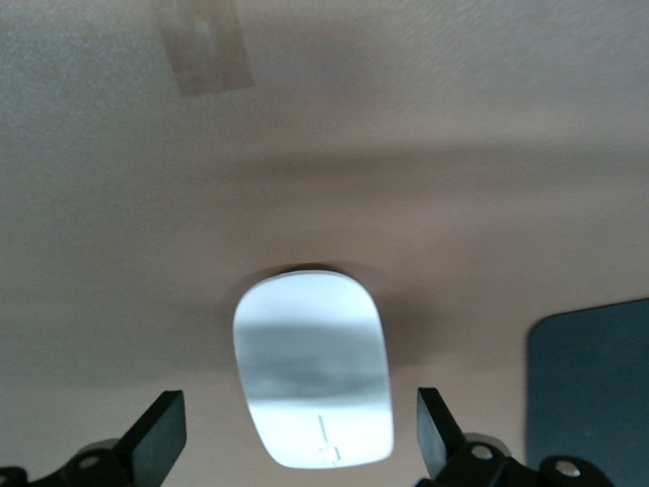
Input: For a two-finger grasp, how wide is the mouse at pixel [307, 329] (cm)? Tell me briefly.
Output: A gripper closing on the mouse at pixel [307, 329] needs an opening of about 5.9 cm.
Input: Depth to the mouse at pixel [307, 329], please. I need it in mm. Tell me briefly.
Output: The mouse at pixel [307, 329] appears at a camera distance of 151 mm.
